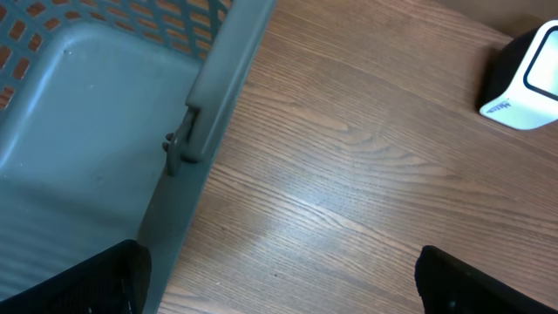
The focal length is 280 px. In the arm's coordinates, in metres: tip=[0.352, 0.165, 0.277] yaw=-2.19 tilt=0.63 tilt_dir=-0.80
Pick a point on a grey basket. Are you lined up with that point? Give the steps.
Grey basket: at (107, 60)
Going straight down, the gripper lands at: (251, 217)
Offset right in the picture ≈ -0.198 m
Offset up in the picture ≈ 0.206 m
Picture right, in the arm's axes = (cos(yaw), sin(yaw)) = (cos(-2.19), sin(-2.19)) = (-0.580, -0.814)
Picture up, in the arm's axes = (-sin(yaw), cos(yaw)) = (0.814, -0.580)
Move = offset right × picture right + offset up × picture up = -0.198 × (-0.580, -0.814) + 0.206 × (0.814, -0.580) = (0.283, 0.042) m
Goal = tip + move = (0.352, 0.165) + (0.283, 0.042) = (0.635, 0.207) m
Distance to move = √(0.283² + 0.042²) = 0.286 m
Lined up (within 0.02 m)? 0.286 ≥ 0.02, so no
